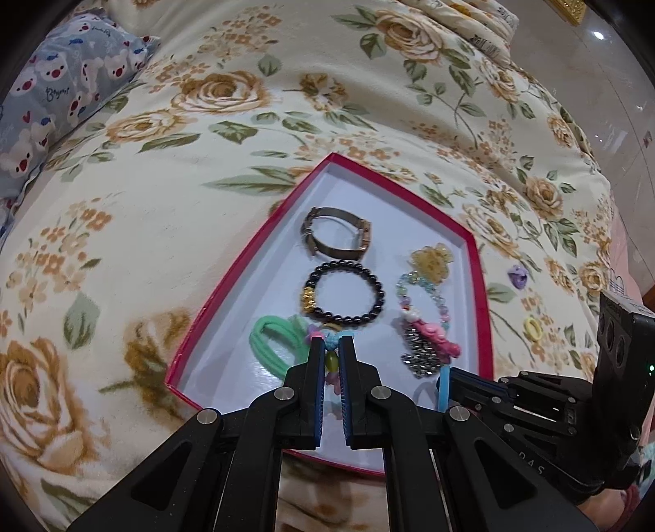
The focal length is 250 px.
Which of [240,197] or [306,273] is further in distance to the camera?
[240,197]

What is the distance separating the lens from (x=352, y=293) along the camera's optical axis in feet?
0.655

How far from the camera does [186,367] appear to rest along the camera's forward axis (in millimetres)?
117

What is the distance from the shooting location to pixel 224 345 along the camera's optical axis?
0.141 meters

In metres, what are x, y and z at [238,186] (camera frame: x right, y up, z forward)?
(-0.092, 0.092, 0.225)

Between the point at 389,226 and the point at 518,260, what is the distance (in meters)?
0.272

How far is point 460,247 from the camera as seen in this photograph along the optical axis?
30.5 cm

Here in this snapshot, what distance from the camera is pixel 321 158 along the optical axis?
0.331 metres

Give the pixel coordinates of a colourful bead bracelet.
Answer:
(331, 361)

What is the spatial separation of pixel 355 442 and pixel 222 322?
0.113m

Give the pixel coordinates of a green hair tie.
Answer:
[274, 343]

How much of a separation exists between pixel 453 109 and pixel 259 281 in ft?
1.836

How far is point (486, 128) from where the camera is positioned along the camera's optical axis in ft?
1.461

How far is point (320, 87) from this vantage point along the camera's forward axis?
1.246 feet

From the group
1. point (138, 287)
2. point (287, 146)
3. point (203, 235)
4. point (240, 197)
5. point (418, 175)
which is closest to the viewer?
point (138, 287)

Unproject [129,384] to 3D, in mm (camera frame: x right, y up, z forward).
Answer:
(-128, -66, 111)

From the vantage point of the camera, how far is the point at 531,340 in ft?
0.829

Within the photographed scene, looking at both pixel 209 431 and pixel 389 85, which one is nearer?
pixel 209 431

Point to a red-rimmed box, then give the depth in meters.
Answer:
[262, 269], 0.181 meters
